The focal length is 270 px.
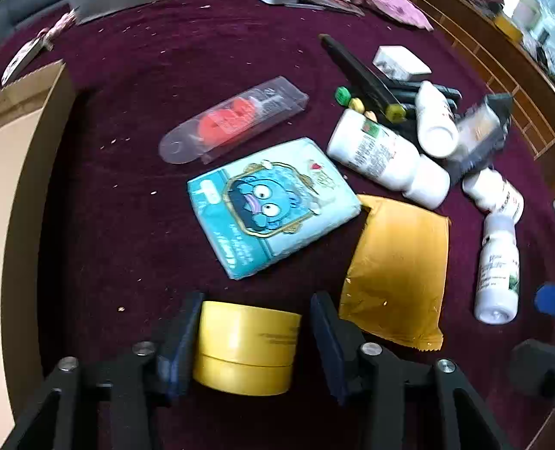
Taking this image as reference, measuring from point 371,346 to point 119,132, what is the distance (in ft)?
0.639

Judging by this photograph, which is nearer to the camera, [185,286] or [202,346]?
[202,346]

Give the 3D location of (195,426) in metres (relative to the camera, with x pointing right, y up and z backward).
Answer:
(-0.038, -0.100, -0.098)

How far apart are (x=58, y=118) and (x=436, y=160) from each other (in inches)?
11.13

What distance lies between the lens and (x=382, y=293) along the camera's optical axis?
0.413ft

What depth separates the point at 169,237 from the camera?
0.134 m

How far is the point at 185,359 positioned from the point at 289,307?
0.216 feet

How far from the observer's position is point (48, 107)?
0.386 feet

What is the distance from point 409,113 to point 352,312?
0.160 meters

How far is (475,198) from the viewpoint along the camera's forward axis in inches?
6.74

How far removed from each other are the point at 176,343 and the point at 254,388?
32mm

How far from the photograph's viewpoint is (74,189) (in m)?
0.135

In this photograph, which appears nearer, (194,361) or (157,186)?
(194,361)

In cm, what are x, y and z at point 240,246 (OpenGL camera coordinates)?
(-1.7, -1.0, -11.8)

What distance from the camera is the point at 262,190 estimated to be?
0.427 ft

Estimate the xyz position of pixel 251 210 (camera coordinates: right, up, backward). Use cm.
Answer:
(-1.2, 0.7, -12.5)

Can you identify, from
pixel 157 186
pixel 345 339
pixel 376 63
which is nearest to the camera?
pixel 345 339

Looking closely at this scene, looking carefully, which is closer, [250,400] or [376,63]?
[250,400]

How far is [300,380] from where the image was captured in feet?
0.381

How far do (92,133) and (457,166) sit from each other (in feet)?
0.881

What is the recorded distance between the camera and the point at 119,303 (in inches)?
4.56

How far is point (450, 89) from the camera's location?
21.9 centimetres

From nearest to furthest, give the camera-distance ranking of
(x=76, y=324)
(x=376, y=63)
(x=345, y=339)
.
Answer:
(x=345, y=339) → (x=76, y=324) → (x=376, y=63)
